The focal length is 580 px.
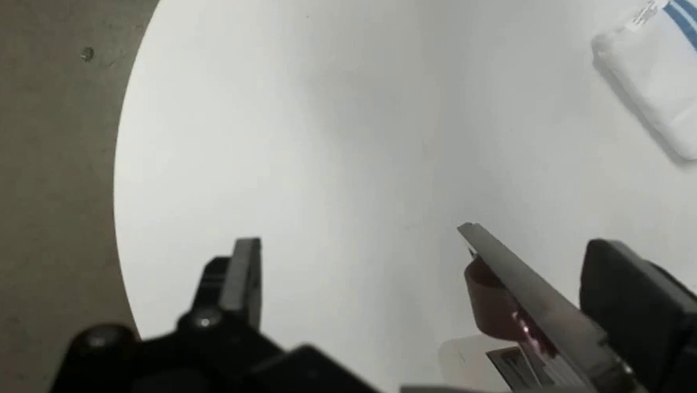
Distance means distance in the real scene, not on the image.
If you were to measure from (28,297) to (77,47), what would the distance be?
720 millimetres

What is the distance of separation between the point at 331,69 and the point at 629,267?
508 mm

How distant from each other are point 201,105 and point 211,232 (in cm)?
14.1

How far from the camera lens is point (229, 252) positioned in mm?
644

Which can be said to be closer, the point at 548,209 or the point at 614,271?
the point at 614,271

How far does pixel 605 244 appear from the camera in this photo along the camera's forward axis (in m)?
0.16

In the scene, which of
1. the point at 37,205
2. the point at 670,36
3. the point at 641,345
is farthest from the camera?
the point at 37,205

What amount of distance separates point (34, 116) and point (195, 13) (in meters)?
1.18

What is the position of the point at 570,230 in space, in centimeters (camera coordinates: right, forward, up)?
(23.3, 63.4, -3.6)

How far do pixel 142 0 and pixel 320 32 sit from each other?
3.658 feet

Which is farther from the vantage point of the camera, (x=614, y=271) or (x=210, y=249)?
(x=210, y=249)

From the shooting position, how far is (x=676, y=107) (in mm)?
604

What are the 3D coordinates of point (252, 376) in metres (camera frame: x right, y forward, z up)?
(-0.016, 0.093, -0.029)

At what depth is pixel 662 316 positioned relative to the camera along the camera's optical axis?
0.432 ft

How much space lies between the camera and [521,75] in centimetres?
62.0

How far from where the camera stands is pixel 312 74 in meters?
0.62

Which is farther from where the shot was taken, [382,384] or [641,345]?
[382,384]

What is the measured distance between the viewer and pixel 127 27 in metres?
1.54

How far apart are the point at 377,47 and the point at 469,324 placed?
12.38 inches

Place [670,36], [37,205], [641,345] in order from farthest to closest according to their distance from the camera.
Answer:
[37,205] → [670,36] → [641,345]

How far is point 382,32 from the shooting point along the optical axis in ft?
2.03

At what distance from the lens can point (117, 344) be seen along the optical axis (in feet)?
0.34

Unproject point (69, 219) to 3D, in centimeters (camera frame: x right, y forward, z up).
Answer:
(-78.6, 158.5, -6.4)
